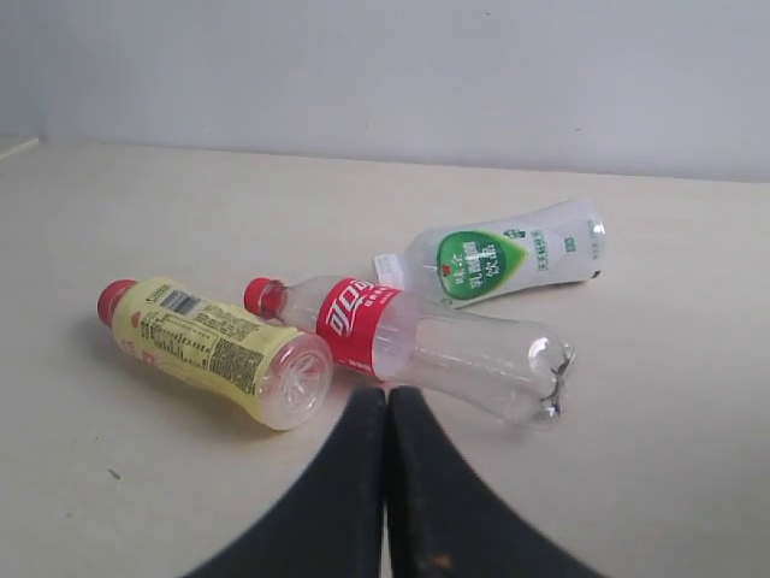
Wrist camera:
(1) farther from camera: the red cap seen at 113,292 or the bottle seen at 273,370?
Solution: My answer is the red cap.
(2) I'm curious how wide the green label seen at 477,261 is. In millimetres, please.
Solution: 63 mm wide.
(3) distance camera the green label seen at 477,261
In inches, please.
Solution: Its depth is about 17.2 in.
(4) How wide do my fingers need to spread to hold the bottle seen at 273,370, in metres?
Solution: I'd say 0.058 m.
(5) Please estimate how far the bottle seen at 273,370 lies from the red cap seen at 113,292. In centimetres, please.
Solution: I get 18.1 cm.
